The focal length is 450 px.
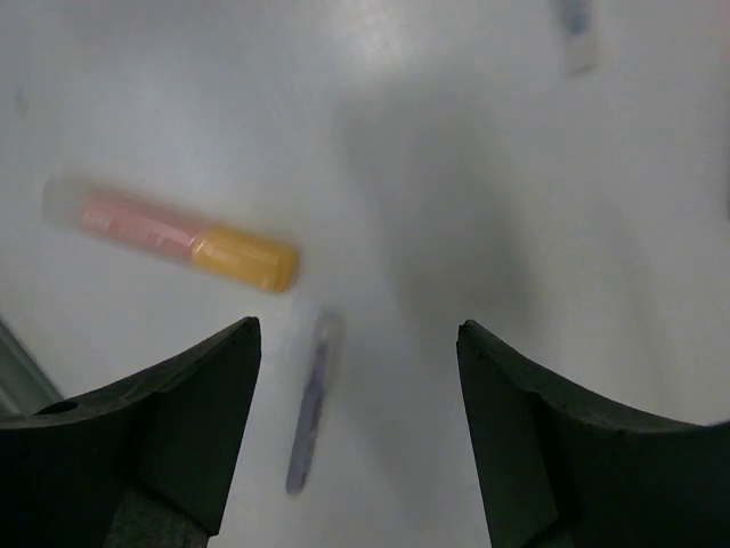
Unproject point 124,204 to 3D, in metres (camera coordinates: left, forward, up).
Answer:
(0.120, 0.214, 0.032)

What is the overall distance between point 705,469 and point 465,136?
171 mm

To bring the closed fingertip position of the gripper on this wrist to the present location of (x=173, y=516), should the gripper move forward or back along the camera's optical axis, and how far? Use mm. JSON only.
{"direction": "back", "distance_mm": 61}

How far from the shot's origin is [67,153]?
206 mm

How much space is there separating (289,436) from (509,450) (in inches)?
7.55

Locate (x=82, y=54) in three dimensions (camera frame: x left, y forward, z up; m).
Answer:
(0.126, 0.191, 0.093)

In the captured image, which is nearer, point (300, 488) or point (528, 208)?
point (528, 208)

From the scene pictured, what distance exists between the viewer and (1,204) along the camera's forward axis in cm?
21.7

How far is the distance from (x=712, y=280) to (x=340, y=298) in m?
0.181

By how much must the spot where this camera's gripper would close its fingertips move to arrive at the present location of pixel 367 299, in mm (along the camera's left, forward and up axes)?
(-2, 76, 5)

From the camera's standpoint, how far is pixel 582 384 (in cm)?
23.7

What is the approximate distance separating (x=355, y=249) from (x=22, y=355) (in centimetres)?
20.1

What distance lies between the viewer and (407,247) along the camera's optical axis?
0.214 m

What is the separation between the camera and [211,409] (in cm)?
10.7

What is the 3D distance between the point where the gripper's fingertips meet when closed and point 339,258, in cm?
7.4

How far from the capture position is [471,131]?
194 mm

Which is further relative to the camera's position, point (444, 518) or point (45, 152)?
point (444, 518)

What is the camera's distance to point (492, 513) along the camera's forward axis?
107mm

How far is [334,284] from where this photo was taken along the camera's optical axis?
0.223m

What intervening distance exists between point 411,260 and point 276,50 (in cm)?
11.0

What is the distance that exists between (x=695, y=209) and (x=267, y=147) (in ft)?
0.644

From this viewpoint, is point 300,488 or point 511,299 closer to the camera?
point 511,299

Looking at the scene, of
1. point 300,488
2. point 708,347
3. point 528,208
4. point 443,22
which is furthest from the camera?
point 300,488

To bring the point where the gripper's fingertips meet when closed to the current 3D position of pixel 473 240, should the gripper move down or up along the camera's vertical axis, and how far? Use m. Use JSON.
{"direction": "up", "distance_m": 0.033}

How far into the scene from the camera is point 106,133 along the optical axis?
20.2 centimetres

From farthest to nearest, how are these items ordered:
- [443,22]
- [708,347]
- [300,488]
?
[300,488] → [708,347] → [443,22]

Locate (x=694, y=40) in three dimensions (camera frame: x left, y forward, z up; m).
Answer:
(-0.128, 0.178, 0.092)
